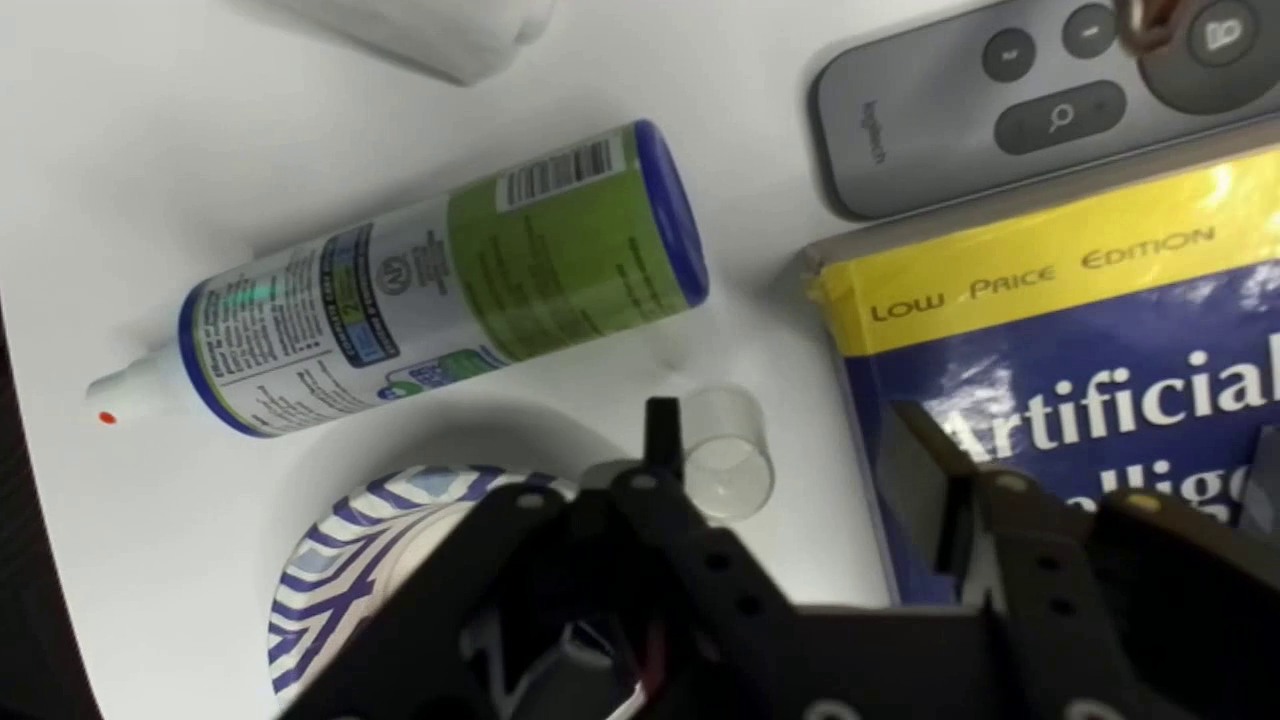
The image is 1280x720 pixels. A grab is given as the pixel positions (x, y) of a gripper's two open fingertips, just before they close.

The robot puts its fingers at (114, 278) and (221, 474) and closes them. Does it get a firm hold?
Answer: No

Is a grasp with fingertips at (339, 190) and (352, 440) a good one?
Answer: Yes

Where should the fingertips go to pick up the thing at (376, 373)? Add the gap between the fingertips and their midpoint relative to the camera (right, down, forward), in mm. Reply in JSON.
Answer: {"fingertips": [[327, 193], [427, 419]], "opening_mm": 71, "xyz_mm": [-77, -15, 215]}

